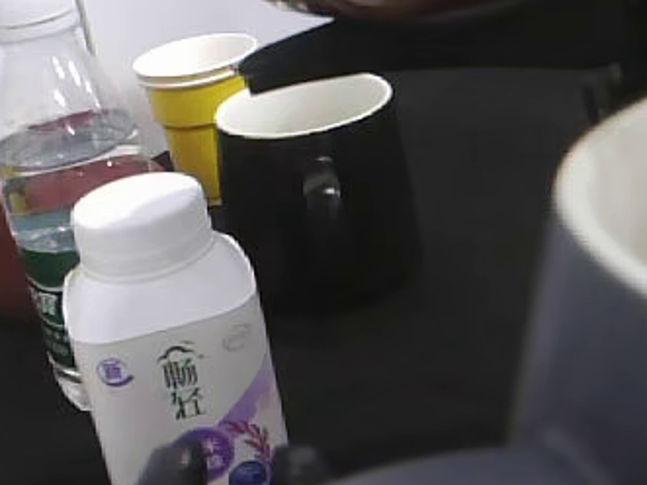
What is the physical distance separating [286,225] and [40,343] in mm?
123

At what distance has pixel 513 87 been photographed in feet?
2.018

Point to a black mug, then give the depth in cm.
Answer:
(321, 182), 38.9 cm

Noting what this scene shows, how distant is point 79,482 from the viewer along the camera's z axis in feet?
1.076

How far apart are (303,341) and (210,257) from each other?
13.2 cm

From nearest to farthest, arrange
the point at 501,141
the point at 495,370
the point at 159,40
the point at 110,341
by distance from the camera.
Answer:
1. the point at 110,341
2. the point at 495,370
3. the point at 501,141
4. the point at 159,40

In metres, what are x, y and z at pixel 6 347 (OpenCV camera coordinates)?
(-0.142, 0.047, 0.420)

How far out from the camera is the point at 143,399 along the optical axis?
0.258 m

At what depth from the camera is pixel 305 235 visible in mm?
398

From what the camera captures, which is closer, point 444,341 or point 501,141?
point 444,341

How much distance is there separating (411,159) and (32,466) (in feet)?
0.931

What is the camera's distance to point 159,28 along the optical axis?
0.628 meters

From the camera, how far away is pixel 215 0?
673mm

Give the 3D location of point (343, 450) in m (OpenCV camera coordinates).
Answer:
(0.006, 0.070, 0.327)

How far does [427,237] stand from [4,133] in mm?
205

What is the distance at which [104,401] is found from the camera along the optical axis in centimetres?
26.1

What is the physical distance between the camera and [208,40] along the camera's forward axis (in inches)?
21.74

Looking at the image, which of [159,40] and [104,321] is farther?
[159,40]

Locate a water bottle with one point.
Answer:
(59, 155)
